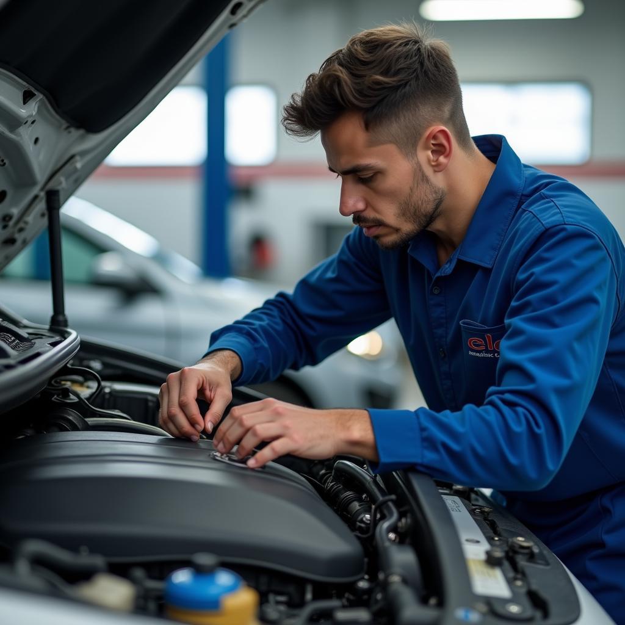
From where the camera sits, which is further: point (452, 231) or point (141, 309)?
point (141, 309)

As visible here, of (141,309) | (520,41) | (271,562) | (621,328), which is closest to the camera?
(271,562)

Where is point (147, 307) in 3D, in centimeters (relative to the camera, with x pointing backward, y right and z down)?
(-405, -84, -2)

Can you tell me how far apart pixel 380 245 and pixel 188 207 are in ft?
28.2

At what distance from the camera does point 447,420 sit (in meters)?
1.26

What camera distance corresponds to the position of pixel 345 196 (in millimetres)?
1572

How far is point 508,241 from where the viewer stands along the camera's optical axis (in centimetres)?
152

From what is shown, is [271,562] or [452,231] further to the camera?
[452,231]

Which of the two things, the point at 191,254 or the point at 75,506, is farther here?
the point at 191,254

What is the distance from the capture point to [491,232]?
156cm

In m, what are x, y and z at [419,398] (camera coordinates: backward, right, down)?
(-5.82, 0.79, 0.63)

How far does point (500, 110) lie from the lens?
30.9 feet

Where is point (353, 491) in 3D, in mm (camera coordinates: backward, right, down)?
(-1521, 78, 342)

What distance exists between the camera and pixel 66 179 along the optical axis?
186 centimetres

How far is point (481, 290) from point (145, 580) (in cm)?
89

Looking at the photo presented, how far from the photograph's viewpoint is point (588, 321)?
1.29 metres

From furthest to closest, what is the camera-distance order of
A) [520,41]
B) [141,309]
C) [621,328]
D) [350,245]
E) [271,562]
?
[520,41], [141,309], [350,245], [621,328], [271,562]

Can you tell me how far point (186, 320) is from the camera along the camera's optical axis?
13.1 ft

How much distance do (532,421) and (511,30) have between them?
30.0 feet

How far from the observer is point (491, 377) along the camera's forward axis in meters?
1.57

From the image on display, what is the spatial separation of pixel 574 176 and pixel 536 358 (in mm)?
8687

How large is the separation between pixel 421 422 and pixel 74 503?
1.77ft

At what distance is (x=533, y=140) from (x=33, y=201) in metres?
8.40
